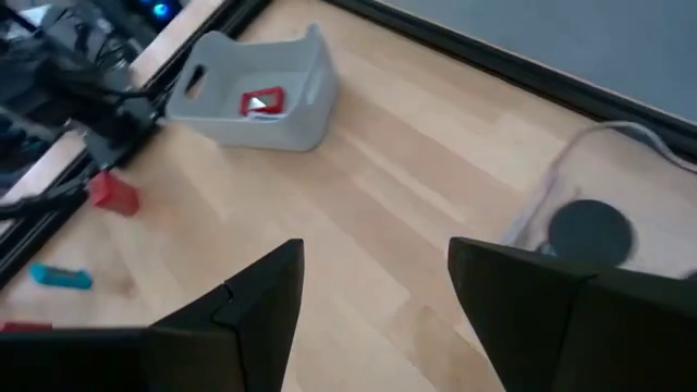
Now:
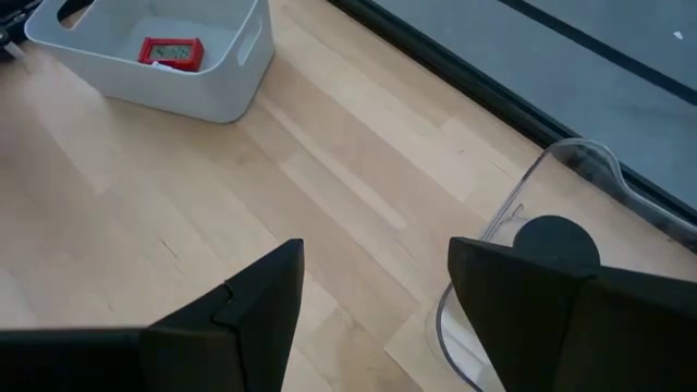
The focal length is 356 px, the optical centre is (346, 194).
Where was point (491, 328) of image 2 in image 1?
on the gripper
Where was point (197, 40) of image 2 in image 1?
[278, 88]
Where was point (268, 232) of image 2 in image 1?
[348, 237]
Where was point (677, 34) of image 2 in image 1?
out of view
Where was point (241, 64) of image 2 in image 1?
[310, 103]
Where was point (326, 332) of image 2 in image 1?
[402, 317]
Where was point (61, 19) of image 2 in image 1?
[186, 92]
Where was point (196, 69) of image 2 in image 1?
[280, 111]
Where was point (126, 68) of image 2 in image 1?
[230, 124]
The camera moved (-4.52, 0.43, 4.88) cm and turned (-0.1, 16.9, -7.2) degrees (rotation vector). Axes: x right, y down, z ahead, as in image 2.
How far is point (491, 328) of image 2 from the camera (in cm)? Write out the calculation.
In image 1: it moves with the camera, so can't triangulate
Estimated depth ~ 8.2 cm
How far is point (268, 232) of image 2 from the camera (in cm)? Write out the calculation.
In image 1: (348, 237)
Lens distortion: small
Corrected for the turn = (348, 237) rotated by (0.1, -16.9, 7.2) degrees = (235, 231)
Shift in x = 235 - 268 = -33 px
Pixels from centre = 235 - 346 = -111 px
Depth = (focal length * move right - pixels from centre * move ahead) / shift = (356 * (-4.52) - (-111) * 4.88) / (-33) = (-1609.12 - (-541.68)) / (-33) = -1067.44 / (-33) = 32.3 cm
